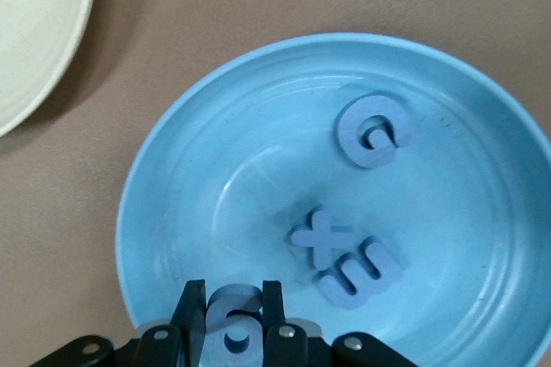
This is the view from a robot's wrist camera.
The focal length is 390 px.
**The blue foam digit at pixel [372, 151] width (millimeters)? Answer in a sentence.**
The span of the blue foam digit at pixel [372, 151] from edge to edge is 32 millimeters.

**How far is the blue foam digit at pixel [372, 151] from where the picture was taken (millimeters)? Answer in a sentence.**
In camera coordinates, the blue foam digit at pixel [372, 151] has a depth of 174 millimeters.

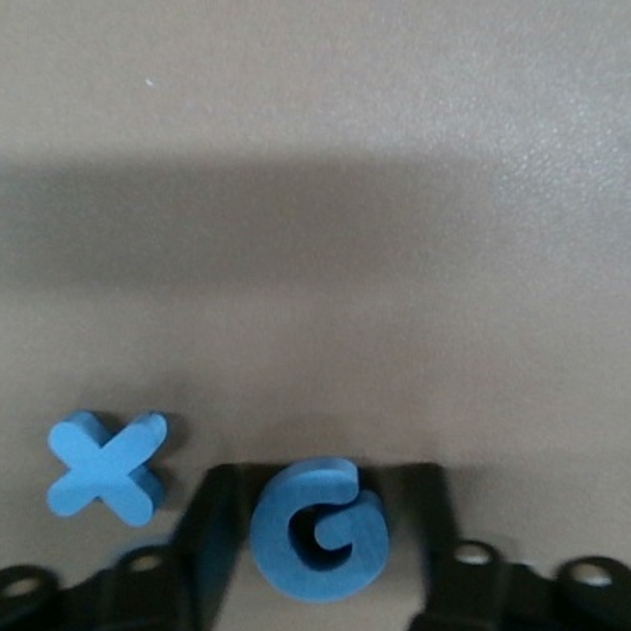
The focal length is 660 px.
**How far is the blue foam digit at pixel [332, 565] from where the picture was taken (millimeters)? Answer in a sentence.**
In camera coordinates, the blue foam digit at pixel [332, 565] has a depth of 152 millimeters.

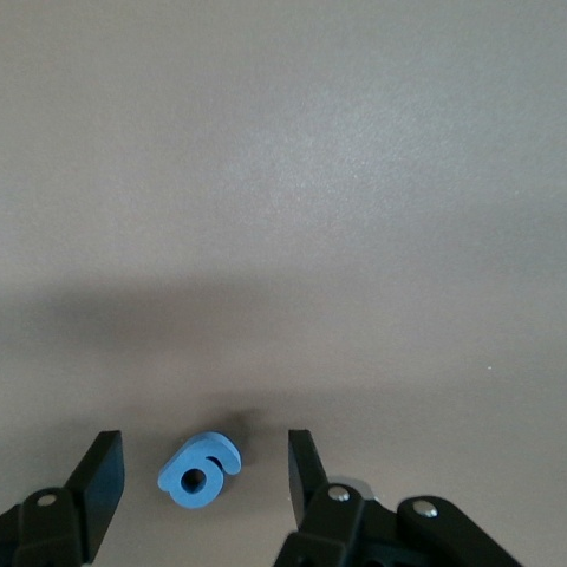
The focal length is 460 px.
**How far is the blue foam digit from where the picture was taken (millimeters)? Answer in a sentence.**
In camera coordinates, the blue foam digit has a depth of 183 millimeters.

